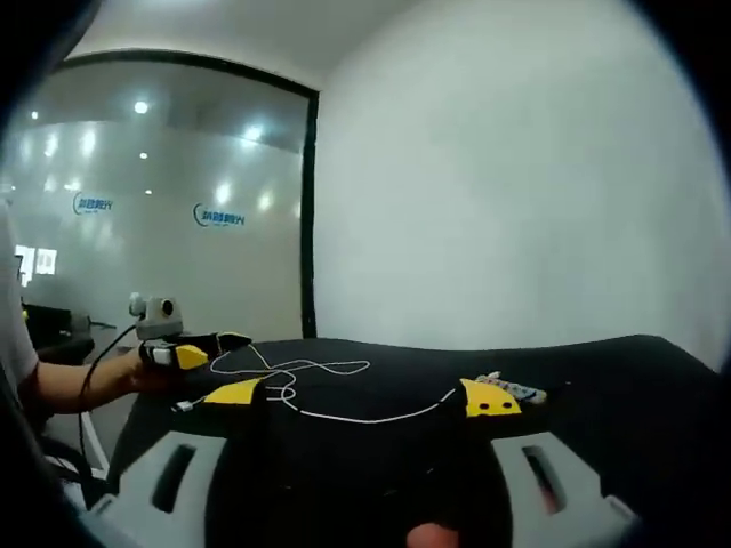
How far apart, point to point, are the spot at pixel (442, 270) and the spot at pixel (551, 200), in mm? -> Roughly 353 mm in a straight line.
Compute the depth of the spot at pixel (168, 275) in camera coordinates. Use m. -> Somewhere near 0.721 m.
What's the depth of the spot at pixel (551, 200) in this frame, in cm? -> 41.6 cm or so.
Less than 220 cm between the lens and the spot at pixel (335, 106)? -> yes
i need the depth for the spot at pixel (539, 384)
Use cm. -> Maybe 24.3 cm.
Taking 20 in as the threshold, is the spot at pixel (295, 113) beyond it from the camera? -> yes
